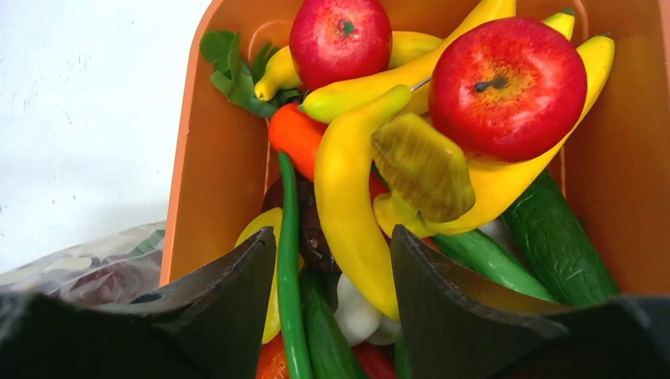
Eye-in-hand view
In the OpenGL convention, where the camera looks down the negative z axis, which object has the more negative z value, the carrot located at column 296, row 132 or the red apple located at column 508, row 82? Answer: the carrot
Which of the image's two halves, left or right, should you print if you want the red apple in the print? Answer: right
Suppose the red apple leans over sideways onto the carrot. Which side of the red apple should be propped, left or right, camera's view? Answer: left
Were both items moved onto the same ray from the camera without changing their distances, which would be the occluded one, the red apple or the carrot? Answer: the carrot
